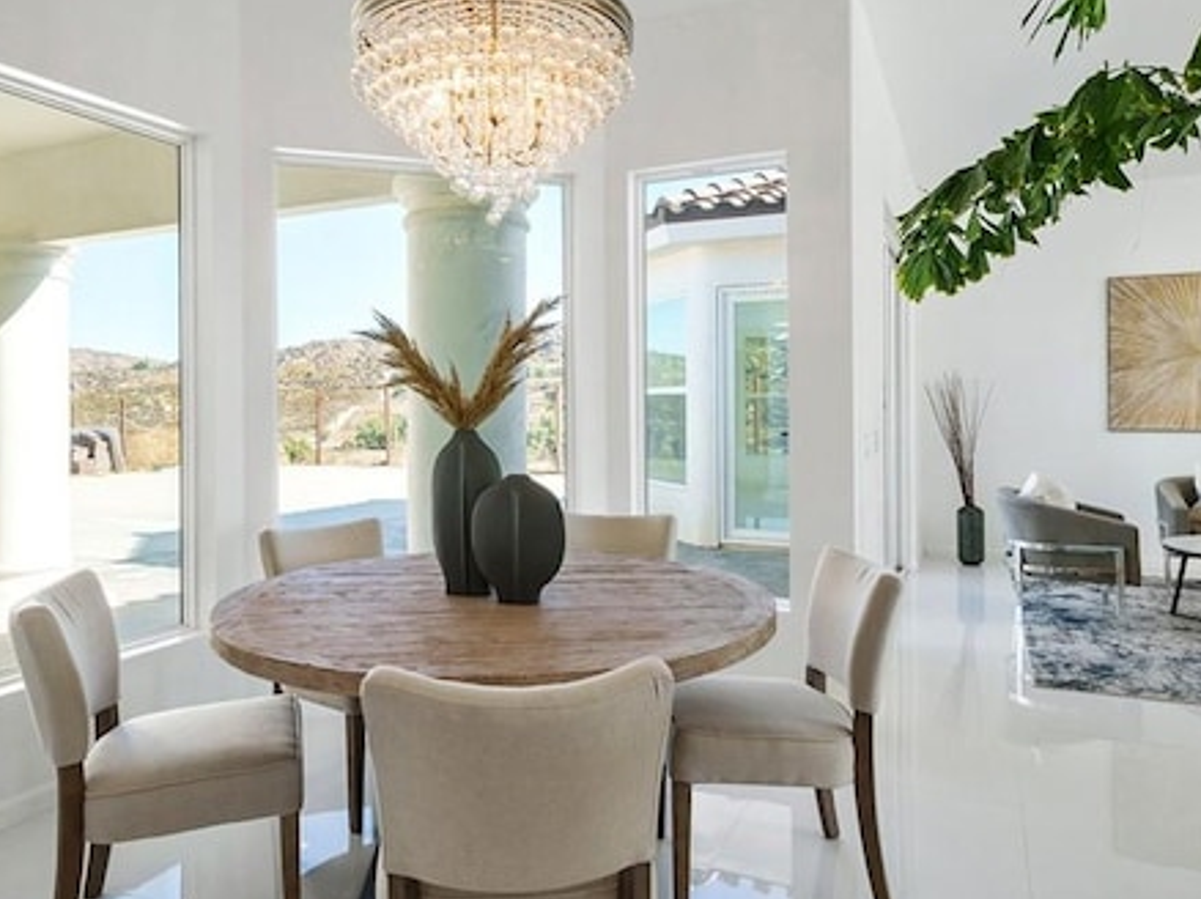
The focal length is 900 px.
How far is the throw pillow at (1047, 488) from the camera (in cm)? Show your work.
Edges: (1022, 483), (1077, 504)
Actual size ≈ 37.8 cm
Size in the image = sqrt((1077 - 1022)^2 + (504 - 483)^2) = 59 px
Distance = focal length * actual size / size in the image = 900 * 37.8 / 59 = 576.6 cm
